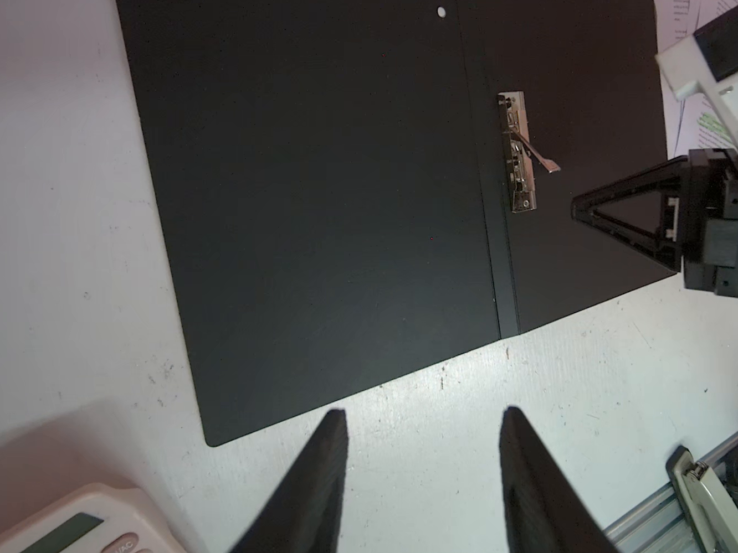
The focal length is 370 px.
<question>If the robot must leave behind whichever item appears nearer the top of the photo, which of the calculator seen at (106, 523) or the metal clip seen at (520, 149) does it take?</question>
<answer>the calculator</answer>
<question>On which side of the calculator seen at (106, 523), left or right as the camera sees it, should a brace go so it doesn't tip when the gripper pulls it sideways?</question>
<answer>right</answer>
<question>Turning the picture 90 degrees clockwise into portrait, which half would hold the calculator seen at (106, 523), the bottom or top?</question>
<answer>top</answer>
